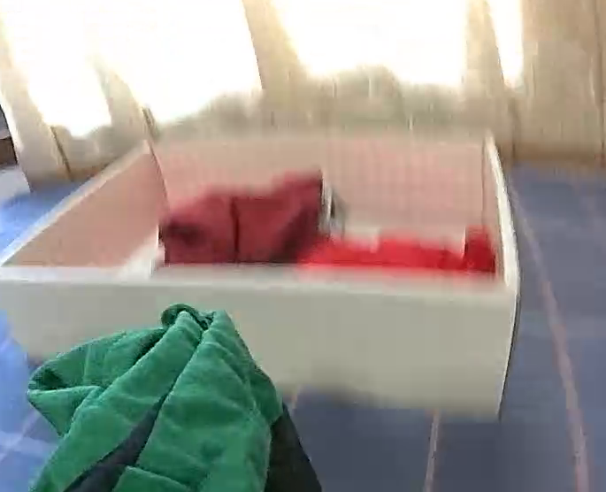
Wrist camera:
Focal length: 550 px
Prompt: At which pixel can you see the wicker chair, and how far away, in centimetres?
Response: Wicker chair not found.

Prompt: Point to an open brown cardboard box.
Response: Not visible.

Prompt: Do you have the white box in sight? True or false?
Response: True.

